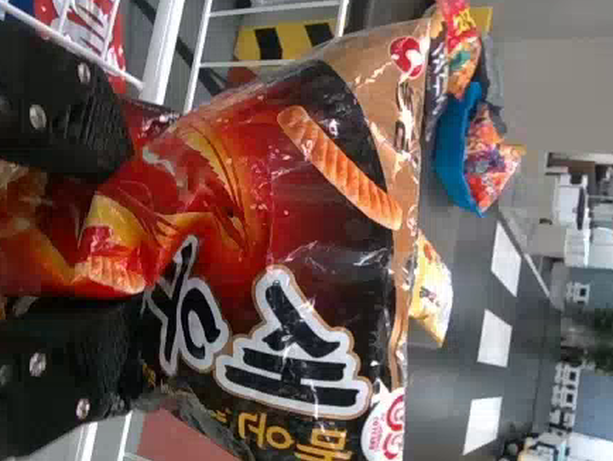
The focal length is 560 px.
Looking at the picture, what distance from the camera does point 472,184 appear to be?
4.148ft

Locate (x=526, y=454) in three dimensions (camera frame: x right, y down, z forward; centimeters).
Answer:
(270.7, 277.1, 668.9)

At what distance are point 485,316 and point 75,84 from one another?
18.774ft

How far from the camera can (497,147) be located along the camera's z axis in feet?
4.14

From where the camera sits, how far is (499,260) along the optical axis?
18.942 feet

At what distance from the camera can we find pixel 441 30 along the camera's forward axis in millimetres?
1056

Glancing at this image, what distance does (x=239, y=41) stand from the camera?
1.77 metres

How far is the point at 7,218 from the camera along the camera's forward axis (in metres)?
0.17

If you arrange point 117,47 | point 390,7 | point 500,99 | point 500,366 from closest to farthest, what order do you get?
point 117,47 → point 390,7 → point 500,99 → point 500,366

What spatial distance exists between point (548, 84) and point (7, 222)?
1.54 m

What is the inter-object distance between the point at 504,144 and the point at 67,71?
4.209 feet

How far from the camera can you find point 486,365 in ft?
18.83

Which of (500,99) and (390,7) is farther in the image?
(500,99)

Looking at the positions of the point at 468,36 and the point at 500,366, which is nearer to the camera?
the point at 468,36

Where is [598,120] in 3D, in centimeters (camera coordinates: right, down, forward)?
(84.5, -31.8, 157.4)

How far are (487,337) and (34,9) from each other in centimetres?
586.1

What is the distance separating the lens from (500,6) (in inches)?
53.61
